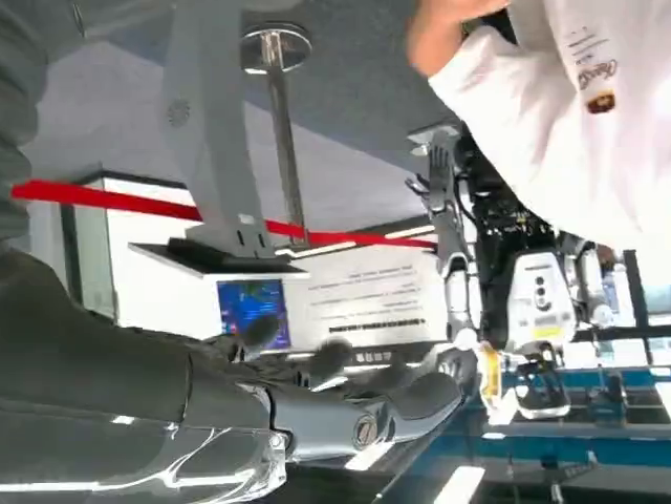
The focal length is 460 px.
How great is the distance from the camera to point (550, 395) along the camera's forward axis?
1.76 metres

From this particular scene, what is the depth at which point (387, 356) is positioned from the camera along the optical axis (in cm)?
776.2

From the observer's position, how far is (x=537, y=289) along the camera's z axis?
171.2 cm

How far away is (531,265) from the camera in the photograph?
1.72m

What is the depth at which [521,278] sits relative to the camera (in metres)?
1.72

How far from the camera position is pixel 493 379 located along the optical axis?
1812 millimetres

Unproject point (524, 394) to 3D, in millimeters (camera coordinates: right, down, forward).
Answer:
(760, 572, 1811)

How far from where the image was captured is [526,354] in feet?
5.76

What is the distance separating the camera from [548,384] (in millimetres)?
1779

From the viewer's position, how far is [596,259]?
72.09 inches
